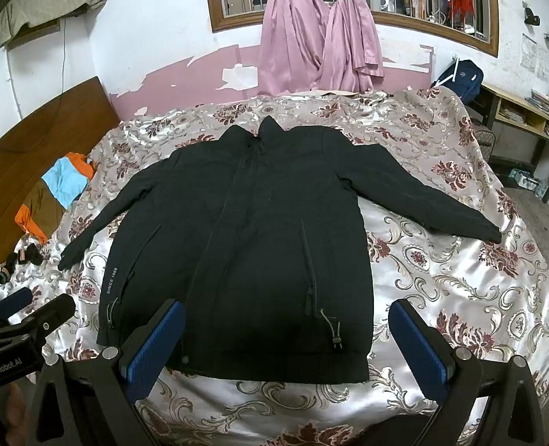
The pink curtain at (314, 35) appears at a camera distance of 94 cm.
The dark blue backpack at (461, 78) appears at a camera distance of 85 cm.
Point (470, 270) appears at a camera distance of 38 cm.
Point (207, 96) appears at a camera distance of 126 cm.
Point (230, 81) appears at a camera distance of 119 cm.
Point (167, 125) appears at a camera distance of 102 cm.
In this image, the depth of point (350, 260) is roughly 34 cm.
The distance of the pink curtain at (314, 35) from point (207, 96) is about 70 cm.
